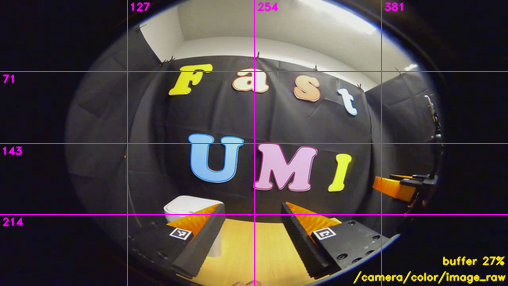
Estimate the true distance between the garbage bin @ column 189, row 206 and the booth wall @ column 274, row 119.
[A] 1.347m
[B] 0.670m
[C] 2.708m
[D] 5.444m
B
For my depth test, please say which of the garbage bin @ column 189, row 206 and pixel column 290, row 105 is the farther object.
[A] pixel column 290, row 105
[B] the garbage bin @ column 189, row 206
A
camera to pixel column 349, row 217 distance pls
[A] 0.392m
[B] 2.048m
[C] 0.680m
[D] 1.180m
C
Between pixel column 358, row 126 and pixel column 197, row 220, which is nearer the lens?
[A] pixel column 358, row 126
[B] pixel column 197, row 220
B
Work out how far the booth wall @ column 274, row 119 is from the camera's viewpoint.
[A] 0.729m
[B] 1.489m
A
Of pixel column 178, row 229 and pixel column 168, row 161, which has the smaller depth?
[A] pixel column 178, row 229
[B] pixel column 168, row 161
A
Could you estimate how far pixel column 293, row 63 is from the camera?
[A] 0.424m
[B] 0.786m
B
